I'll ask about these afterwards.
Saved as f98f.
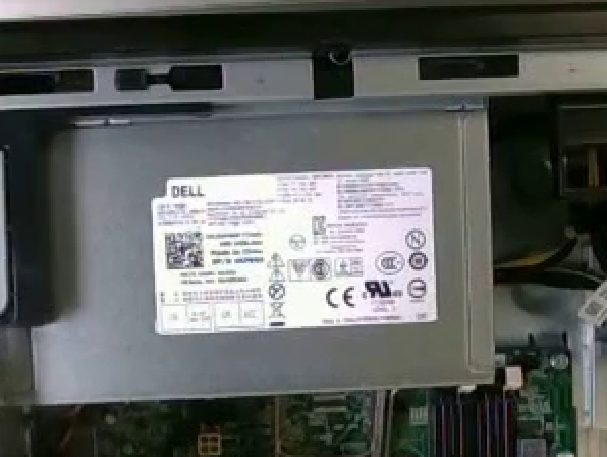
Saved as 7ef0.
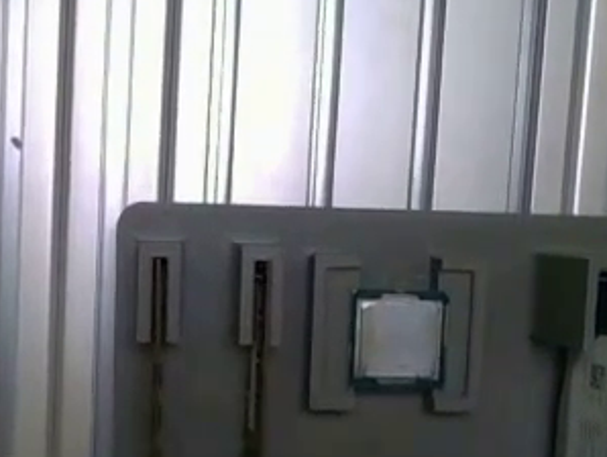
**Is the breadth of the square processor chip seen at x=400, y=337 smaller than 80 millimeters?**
yep

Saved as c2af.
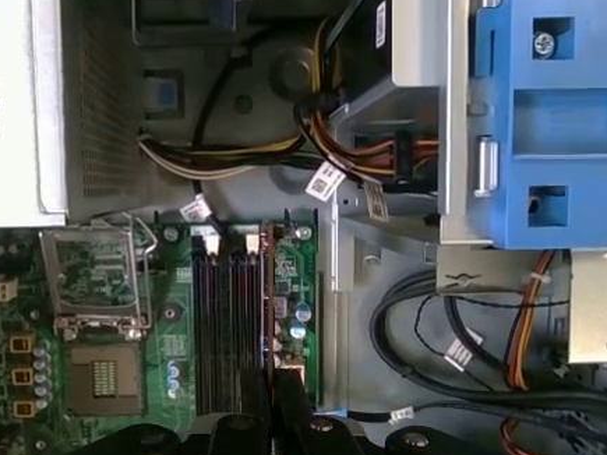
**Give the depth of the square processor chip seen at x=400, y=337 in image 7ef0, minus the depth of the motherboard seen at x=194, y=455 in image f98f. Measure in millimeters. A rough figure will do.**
-72 millimeters

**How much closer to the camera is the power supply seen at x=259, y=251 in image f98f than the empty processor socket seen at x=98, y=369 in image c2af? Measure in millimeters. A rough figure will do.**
82 millimeters

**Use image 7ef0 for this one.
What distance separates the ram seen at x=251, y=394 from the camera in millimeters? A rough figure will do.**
302 millimeters

